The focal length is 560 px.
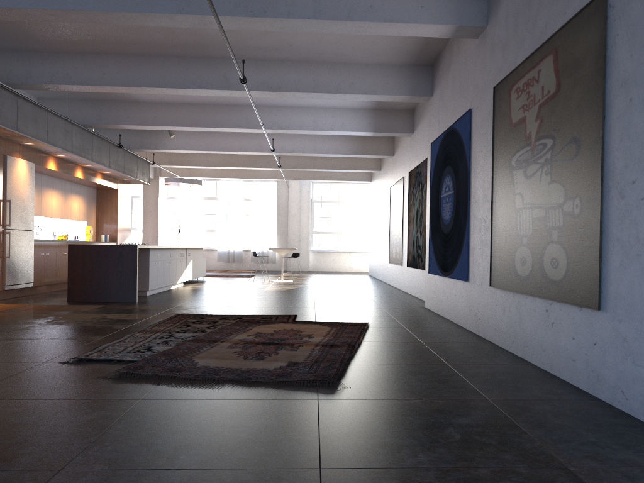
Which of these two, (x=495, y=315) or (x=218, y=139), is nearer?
(x=495, y=315)

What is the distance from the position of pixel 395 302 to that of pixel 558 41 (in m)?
6.41

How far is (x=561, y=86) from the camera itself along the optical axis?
429 centimetres

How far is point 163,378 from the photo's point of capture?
13.2ft

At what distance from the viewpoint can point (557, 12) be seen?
4.41 metres

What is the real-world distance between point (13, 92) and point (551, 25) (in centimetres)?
785

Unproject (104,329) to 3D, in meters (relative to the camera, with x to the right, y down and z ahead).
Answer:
(-2.74, 0.86, 6.33)

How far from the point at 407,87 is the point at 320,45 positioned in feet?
5.41

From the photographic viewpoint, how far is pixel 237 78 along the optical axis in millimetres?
8919

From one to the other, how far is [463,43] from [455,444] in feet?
19.3

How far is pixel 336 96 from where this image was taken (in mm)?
9179

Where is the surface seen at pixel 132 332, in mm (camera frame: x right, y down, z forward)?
(-2350, 867, 6137)

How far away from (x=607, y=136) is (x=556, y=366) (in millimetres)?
1788

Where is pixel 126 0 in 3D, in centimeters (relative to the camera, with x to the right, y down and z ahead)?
(-236, -272, 599)

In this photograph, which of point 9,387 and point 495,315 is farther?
point 495,315

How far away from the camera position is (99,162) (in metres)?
12.2

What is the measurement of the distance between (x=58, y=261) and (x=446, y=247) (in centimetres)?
810

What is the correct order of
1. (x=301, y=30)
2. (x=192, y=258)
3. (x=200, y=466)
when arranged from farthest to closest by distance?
1. (x=192, y=258)
2. (x=301, y=30)
3. (x=200, y=466)

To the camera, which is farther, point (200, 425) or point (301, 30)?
point (301, 30)

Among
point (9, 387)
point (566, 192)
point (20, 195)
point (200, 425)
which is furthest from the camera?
point (20, 195)

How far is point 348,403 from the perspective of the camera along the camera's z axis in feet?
11.3

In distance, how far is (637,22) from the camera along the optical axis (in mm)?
3309

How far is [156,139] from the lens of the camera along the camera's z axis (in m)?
14.5
